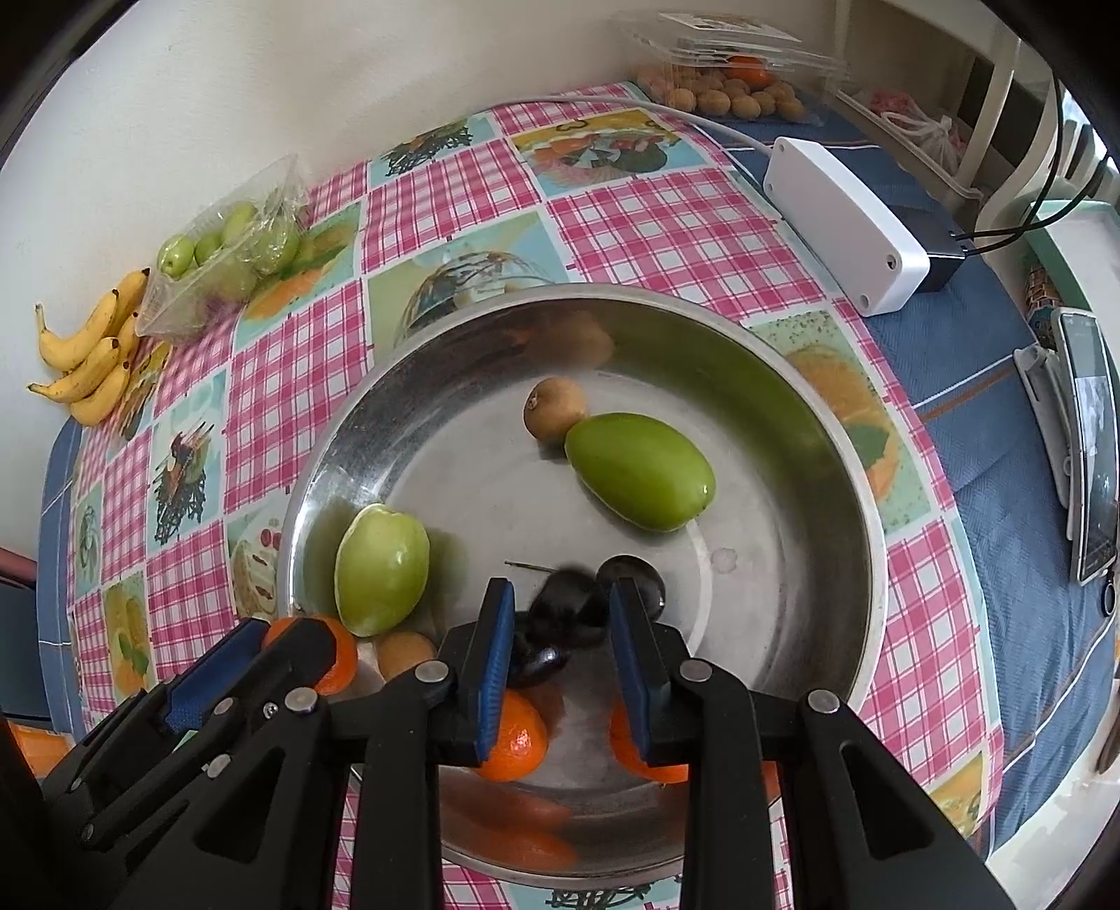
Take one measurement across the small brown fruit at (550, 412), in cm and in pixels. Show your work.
Real size ~ 2.7 cm
Edges: (531, 433), (577, 384)
Size in the image = sqrt((577 - 531)**2 + (433 - 384)**2) = 67 px
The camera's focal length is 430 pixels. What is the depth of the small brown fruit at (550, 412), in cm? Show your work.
Depth = focal length * real size / size in the image = 430 * 2.7 / 67 = 17.3 cm
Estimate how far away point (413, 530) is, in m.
0.155
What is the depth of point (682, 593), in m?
0.158
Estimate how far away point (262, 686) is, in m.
0.084
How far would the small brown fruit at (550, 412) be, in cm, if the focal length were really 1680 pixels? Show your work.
Depth = focal length * real size / size in the image = 1680 * 2.7 / 67 = 67.7 cm
